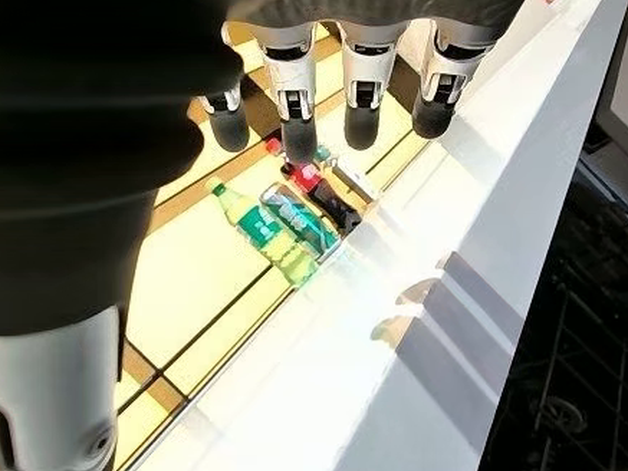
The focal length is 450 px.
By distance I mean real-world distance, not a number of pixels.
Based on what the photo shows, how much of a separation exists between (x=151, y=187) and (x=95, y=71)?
0.02m

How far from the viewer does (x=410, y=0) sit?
0.09 m

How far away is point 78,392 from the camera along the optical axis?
0.225 ft

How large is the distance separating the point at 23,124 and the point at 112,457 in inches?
2.55

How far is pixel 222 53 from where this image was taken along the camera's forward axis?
66mm

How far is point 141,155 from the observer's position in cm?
6.0

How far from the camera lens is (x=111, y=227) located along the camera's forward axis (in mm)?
62

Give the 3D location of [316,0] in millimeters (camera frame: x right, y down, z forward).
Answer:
(0, -45, 90)

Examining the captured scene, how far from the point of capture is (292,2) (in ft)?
0.29

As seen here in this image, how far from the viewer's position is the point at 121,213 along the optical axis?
2.47 inches

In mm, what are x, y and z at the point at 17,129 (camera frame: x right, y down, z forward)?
(-33, -12, 51)

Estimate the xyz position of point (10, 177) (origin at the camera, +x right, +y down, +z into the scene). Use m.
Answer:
(-0.034, -0.006, 0.051)

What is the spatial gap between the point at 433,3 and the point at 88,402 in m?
0.10

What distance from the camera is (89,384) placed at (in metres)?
0.07

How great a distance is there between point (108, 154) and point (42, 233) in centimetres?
1.3

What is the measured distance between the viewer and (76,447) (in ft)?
0.24
